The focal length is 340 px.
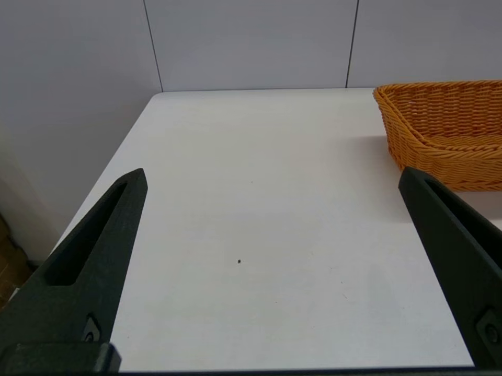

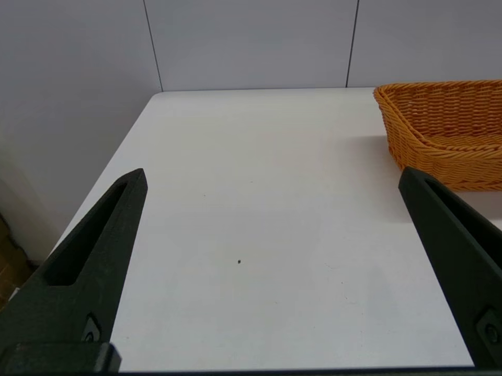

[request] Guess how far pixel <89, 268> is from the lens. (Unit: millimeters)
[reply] 77
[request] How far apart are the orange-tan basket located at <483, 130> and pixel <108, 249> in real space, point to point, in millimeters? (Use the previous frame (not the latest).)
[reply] 624
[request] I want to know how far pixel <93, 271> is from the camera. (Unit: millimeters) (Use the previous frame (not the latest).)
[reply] 77
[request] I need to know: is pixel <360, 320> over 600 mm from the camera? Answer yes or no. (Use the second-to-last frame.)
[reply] No.
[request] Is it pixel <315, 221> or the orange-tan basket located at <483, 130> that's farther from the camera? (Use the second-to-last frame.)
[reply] orange-tan basket located at <483, 130>
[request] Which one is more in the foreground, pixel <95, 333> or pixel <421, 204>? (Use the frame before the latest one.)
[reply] pixel <95, 333>
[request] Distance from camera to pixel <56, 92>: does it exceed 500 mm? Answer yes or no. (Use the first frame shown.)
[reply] Yes.
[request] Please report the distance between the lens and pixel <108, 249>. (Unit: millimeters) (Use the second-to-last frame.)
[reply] 86
